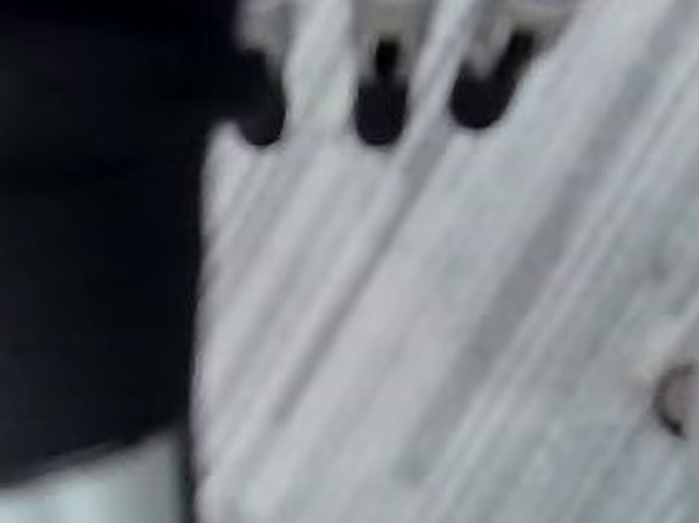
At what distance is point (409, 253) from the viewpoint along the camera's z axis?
61.0 centimetres

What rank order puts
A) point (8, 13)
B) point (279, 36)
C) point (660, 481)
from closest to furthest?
1. point (8, 13)
2. point (279, 36)
3. point (660, 481)

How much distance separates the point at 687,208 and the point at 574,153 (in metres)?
0.085

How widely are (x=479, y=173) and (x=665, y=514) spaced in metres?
0.273

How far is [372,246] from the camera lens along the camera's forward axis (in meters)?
0.622

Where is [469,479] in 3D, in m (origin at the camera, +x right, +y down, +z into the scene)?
(0.088, 0.161, 0.563)

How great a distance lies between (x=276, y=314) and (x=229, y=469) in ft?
0.452

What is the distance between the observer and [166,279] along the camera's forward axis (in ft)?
0.187

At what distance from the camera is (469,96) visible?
0.170 meters

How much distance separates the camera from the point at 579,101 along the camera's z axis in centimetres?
59.3

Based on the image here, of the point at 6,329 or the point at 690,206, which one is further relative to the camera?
the point at 690,206

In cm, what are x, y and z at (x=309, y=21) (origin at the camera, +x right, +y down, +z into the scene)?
(-3.7, -21.3, 68.5)

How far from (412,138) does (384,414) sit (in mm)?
223

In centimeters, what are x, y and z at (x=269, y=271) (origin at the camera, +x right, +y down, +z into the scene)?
(-7.0, 0.9, 64.8)

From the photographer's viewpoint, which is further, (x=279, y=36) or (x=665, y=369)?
(x=665, y=369)

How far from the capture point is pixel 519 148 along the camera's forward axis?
599 millimetres

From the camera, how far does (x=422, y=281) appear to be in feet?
1.976

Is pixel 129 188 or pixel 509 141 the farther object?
pixel 509 141

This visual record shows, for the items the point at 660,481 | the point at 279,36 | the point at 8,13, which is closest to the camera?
the point at 8,13

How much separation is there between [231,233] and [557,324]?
0.931ft

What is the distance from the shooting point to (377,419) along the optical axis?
0.593 meters

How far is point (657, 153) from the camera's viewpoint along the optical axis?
0.569m
